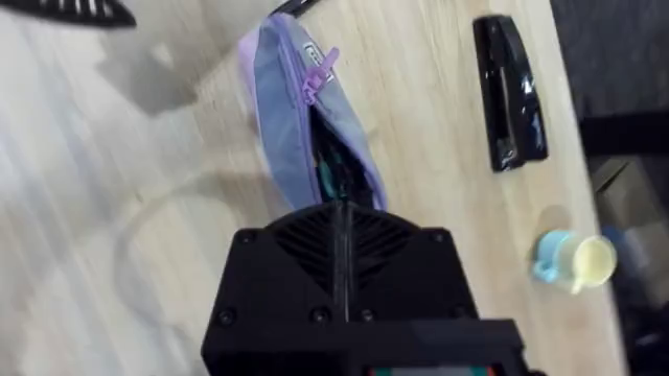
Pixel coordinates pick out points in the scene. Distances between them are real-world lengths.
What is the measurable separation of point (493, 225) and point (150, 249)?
397 millimetres

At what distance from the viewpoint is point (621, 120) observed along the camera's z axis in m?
1.349

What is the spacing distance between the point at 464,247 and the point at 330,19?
1.019ft

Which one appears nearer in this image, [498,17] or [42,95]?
[42,95]

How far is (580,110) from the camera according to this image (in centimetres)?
153.9

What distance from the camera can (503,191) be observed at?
0.483 m

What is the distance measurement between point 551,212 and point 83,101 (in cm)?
55.2

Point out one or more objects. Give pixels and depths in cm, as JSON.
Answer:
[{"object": "small cup", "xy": [571, 259], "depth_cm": 44.2}]

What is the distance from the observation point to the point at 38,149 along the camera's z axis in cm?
34.8

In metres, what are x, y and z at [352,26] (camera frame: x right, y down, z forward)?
(0.015, -0.171, 0.418)

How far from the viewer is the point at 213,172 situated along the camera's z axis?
0.389 m

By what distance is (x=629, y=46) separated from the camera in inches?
62.79

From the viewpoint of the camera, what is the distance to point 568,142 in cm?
50.4

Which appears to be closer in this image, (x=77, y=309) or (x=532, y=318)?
(x=77, y=309)

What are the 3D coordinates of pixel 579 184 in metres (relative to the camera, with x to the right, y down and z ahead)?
(0.324, 0.002, 0.514)

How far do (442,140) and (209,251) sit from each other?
0.952 ft

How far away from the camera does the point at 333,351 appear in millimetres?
94
